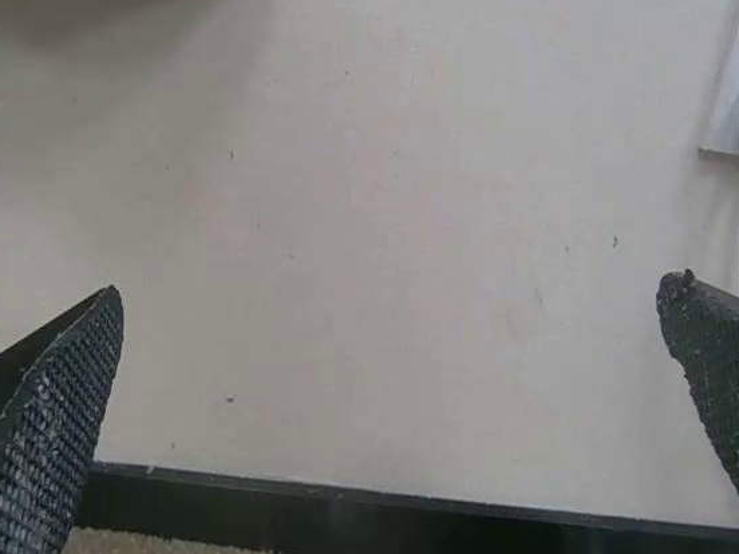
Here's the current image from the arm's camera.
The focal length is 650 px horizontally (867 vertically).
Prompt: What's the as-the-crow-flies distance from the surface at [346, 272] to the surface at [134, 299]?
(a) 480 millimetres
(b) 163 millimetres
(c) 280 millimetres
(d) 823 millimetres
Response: (b) 163 millimetres

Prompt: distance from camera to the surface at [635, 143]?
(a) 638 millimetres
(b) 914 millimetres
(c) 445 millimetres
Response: (c) 445 millimetres

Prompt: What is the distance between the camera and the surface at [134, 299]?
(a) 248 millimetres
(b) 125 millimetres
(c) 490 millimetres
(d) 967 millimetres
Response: (c) 490 millimetres

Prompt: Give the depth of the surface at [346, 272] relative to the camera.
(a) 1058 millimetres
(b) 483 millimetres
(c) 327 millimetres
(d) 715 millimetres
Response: (b) 483 millimetres

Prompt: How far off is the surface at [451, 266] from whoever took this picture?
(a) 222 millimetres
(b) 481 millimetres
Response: (b) 481 millimetres

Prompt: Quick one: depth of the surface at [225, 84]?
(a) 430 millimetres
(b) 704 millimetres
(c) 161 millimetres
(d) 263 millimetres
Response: (a) 430 millimetres

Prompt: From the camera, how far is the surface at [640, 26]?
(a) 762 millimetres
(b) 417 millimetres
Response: (b) 417 millimetres

